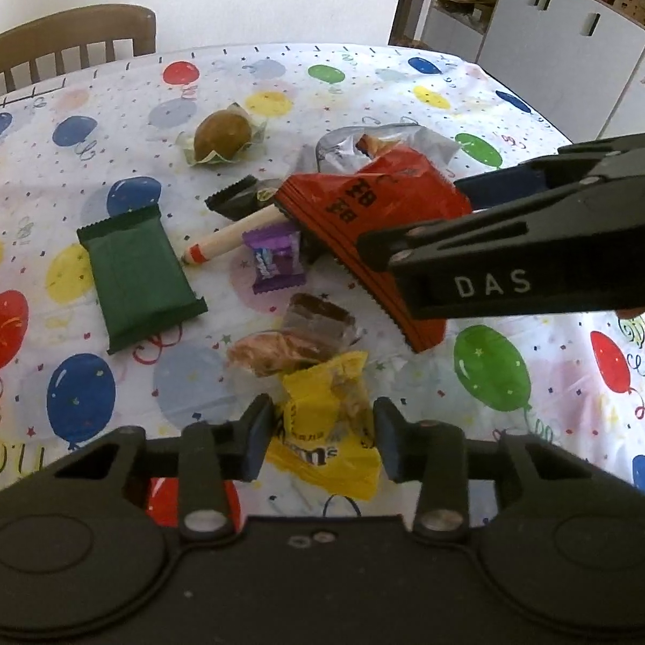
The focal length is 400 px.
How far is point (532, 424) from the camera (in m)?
0.186
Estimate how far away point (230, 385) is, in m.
0.178
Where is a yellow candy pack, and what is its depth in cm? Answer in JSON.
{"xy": [323, 442], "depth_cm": 13.6}
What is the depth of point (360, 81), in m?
0.373
